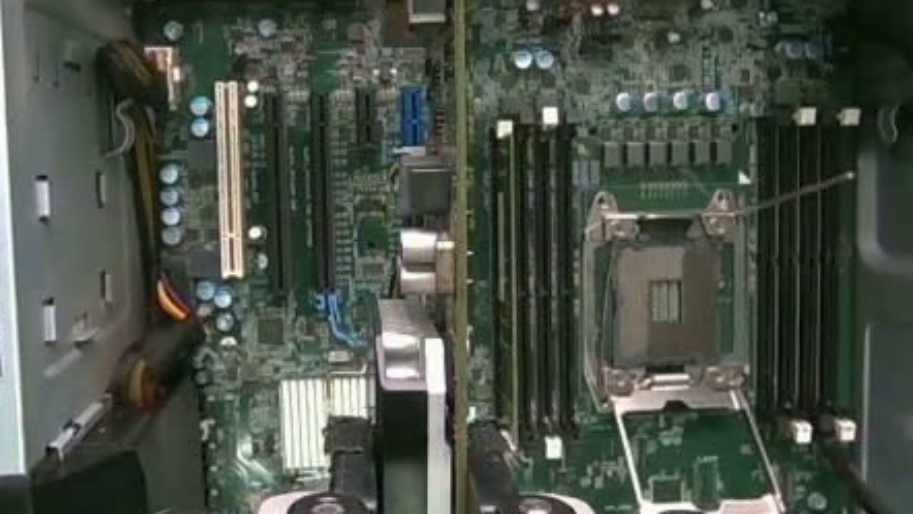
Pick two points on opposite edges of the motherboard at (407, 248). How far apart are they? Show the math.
Real size ≈ 31.7 cm
Edges: (163, 250), (849, 245)
Apparent size = √((849 − 163)² + (250 − 245)²) = 686 px
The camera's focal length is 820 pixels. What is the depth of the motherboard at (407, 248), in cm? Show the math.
Depth = focal length × real size / apparent size = 820 × 31.7 / 686 = 37.9 cm
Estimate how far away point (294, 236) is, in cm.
37.0
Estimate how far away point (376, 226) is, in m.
0.371
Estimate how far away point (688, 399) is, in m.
0.370
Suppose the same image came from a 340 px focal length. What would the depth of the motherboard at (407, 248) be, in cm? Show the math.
Depth = focal length × real size / apparent size = 340 × 31.7 / 686 = 15.7 cm
